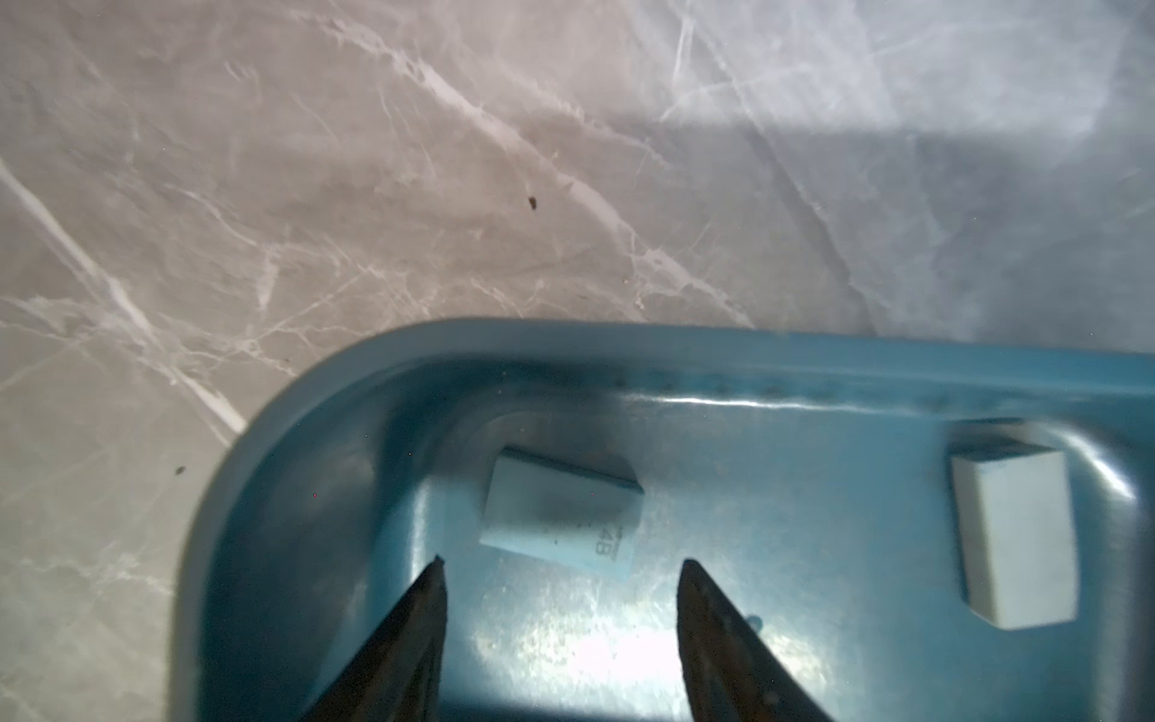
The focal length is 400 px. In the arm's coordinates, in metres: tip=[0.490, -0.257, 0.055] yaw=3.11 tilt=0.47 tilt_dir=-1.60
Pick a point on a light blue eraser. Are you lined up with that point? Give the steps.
Light blue eraser: pixel (560, 506)
Going straight down, the gripper lands at: (565, 544)
Offset right in the image: about -0.001 m
Offset up in the image: about 0.011 m
Image right, in the arm's axes = (cos(yaw), sin(yaw)) = (cos(3.11), sin(3.11)) = (-1.000, 0.032)
Image up, in the arm's axes = (-sin(yaw), cos(yaw)) = (-0.032, -1.000)
Move = offset right * image right + offset up * image up = -0.001 * (-1.000, 0.032) + 0.011 * (-0.032, -1.000) = (0.001, -0.011) m
New position = tip + move = (0.490, -0.257) + (0.001, -0.011) = (0.491, -0.268) m
Distance to move = sqrt(0.001^2 + (-0.011)^2) = 0.011 m
Lined up (within 0.02 m)? 0.011 < 0.02, so yes
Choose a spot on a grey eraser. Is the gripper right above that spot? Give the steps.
Grey eraser: pixel (1016, 538)
Going straight down, the gripper lands at: (565, 544)
Offset right in the image: about 0.126 m
Offset up in the image: about 0.003 m
Image right, in the arm's axes = (cos(yaw), sin(yaw)) = (cos(3.11), sin(3.11)) = (-1.000, 0.032)
Image up, in the arm's axes = (-sin(yaw), cos(yaw)) = (-0.032, -1.000)
Move = offset right * image right + offset up * image up = 0.126 * (-1.000, 0.032) + 0.003 * (-0.032, -1.000) = (-0.126, 0.001) m
New position = tip + move = (0.490, -0.257) + (-0.126, 0.001) = (0.364, -0.256) m
Distance to move = sqrt((-0.126)^2 + 0.001^2) = 0.126 m
Lined up (within 0.02 m)? 0.126 >= 0.02, so no
